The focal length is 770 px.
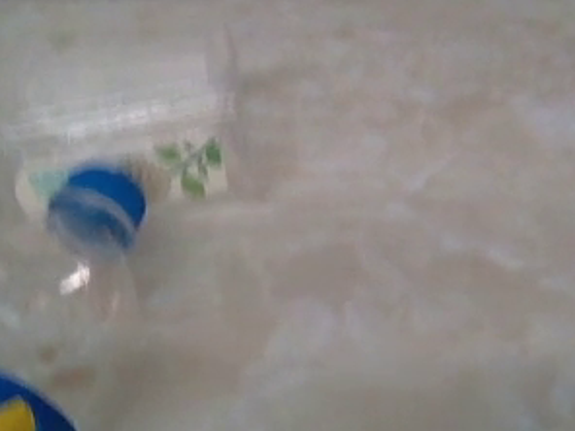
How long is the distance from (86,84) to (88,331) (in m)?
0.101

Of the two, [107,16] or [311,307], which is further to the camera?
[107,16]

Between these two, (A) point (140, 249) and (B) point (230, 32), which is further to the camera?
(B) point (230, 32)

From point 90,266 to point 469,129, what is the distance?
0.179 m

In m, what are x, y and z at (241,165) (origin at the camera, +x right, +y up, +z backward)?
(-0.018, 0.020, -0.317)

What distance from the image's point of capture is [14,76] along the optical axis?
0.410 metres

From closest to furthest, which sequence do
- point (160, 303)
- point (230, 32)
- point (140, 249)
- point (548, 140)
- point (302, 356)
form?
1. point (302, 356)
2. point (160, 303)
3. point (140, 249)
4. point (548, 140)
5. point (230, 32)

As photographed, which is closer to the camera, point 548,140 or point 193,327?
point 193,327

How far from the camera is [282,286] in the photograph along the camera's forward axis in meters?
0.292

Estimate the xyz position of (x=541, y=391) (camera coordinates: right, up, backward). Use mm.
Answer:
(85, -59, -248)

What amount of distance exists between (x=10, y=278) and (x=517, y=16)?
29.3 cm

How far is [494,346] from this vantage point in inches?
10.36

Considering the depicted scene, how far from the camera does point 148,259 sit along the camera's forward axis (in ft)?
1.011

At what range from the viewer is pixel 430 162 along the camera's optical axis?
336 mm

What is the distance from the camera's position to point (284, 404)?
0.255 m

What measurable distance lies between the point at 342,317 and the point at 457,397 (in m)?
0.052

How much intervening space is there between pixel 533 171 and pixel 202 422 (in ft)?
0.580

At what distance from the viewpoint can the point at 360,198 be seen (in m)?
0.323

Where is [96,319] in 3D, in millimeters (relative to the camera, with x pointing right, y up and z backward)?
(-70, -38, -288)

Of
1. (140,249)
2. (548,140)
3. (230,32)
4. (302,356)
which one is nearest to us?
(302,356)

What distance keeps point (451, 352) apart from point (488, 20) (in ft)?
0.742

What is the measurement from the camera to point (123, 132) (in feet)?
0.976

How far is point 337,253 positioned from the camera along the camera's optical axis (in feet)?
0.989
